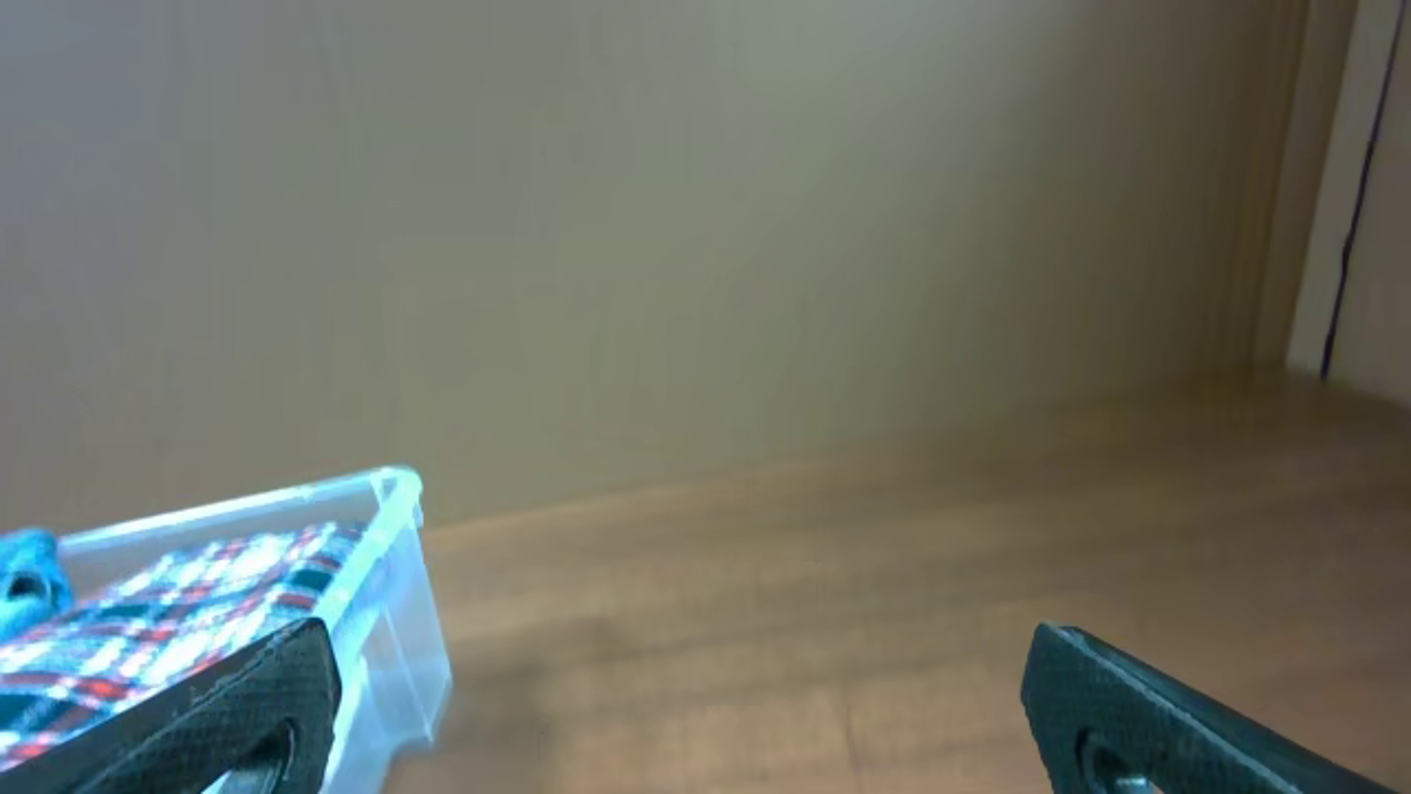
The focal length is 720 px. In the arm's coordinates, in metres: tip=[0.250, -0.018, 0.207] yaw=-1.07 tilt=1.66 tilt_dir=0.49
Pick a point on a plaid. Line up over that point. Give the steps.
Plaid: pixel (217, 594)
Spot straight below the gripper: below the picture
Offset right in the picture ~ -0.260 m
Offset up in the picture ~ 0.213 m
Picture right, in the arm's axes = (cos(yaw), sin(yaw)) = (cos(-1.07), sin(-1.07)) = (0.480, -0.877)
Picture up, in the arm's axes = (-sin(yaw), cos(yaw)) = (0.877, 0.480)
Move = offset right * picture right + offset up * picture up = -0.260 * (0.480, -0.877) + 0.213 * (0.877, 0.480) = (0.062, 0.330) m
New position = tip + move = (0.250, -0.018) + (0.062, 0.330) = (0.312, 0.312) m
Length of the move = sqrt(0.062**2 + 0.330**2) = 0.336 m
Lined up before the move (within 0.02 m)? 0.336 >= 0.02, so no
